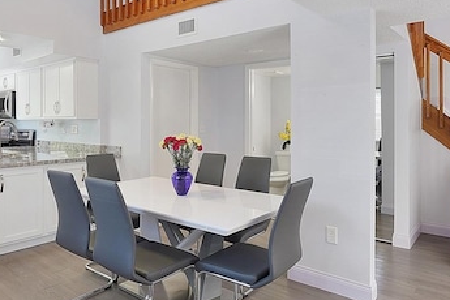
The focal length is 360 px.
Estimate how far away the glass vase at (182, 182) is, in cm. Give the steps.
Endpoints: (182, 168), (182, 196)
Actual size ≈ 21.9 cm
Size in the image = 196 - 168 = 28 px
Depth = focal length · actual size / size in the image = 360 · 21.9 / 28 = 281.6 cm
